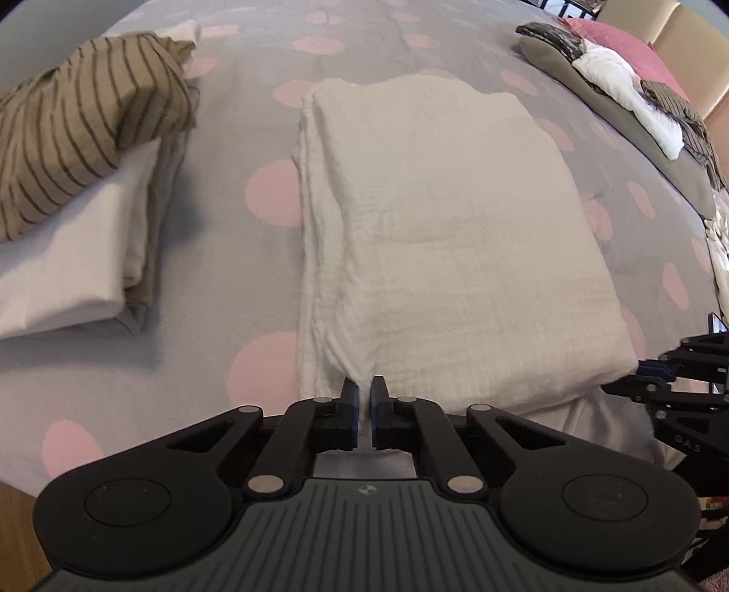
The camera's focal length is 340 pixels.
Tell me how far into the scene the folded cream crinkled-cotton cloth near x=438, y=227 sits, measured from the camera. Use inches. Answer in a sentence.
Looking through the camera, the folded cream crinkled-cotton cloth near x=438, y=227 is about 7.8 inches away.
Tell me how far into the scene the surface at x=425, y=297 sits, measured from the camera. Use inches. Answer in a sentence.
Looking through the camera, the surface at x=425, y=297 is about 7.0 inches away.
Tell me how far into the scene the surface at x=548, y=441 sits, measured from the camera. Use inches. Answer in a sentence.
Looking through the camera, the surface at x=548, y=441 is about 2.9 inches away.
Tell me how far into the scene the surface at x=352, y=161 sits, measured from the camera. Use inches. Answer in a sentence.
Looking through the camera, the surface at x=352, y=161 is about 8.7 inches away.
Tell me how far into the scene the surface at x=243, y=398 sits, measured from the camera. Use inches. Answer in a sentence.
Looking through the camera, the surface at x=243, y=398 is about 7.7 inches away.
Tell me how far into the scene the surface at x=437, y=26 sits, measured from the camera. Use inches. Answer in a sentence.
Looking through the camera, the surface at x=437, y=26 is about 19.9 inches away.
